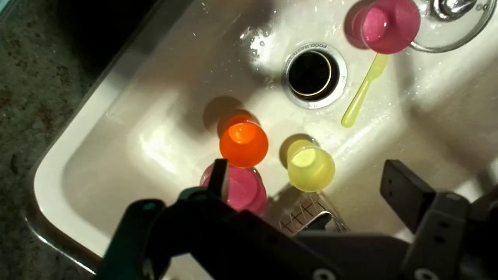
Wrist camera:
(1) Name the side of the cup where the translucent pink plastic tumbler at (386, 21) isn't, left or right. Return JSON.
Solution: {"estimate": "left"}
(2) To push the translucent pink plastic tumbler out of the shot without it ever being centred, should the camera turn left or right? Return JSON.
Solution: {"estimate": "left"}
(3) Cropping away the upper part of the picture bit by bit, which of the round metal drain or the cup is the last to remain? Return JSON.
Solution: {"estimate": "the cup"}
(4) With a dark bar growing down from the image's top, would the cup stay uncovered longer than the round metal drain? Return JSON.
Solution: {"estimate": "yes"}
